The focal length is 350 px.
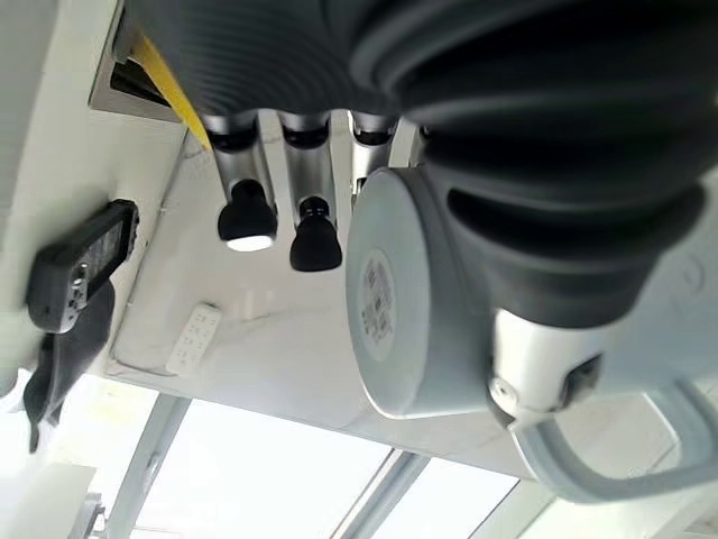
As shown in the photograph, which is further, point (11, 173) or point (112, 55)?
point (112, 55)

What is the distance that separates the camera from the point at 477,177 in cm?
5.9

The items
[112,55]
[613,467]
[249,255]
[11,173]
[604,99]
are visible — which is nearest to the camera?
[604,99]

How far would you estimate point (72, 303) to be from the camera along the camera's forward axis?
338 millimetres

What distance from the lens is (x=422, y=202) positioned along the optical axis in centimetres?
8.1

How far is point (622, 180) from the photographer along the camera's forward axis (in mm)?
46

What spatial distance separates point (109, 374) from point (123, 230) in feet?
1.976

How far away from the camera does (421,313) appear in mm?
81

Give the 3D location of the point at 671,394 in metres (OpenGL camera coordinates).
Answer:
(0.085, -0.028, -0.096)

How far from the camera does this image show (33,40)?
20.3 cm

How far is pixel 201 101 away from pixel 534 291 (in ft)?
0.280

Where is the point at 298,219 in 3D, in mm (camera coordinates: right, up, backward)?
(-28, 30, -146)

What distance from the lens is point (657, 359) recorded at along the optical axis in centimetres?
9.2

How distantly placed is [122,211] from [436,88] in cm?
48.3

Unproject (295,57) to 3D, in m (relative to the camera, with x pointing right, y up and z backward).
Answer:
(-0.013, 0.043, -0.064)

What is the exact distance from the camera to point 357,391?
1092 millimetres

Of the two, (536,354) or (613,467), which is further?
(613,467)

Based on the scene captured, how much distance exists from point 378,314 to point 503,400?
0.041 meters

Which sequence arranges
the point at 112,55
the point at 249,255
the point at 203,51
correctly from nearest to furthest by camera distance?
the point at 203,51
the point at 112,55
the point at 249,255

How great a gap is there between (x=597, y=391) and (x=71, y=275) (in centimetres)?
40.2

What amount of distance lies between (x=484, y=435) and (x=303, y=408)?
2.326 feet

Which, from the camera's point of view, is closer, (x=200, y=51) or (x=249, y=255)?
(x=200, y=51)

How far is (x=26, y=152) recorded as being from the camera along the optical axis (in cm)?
24.0
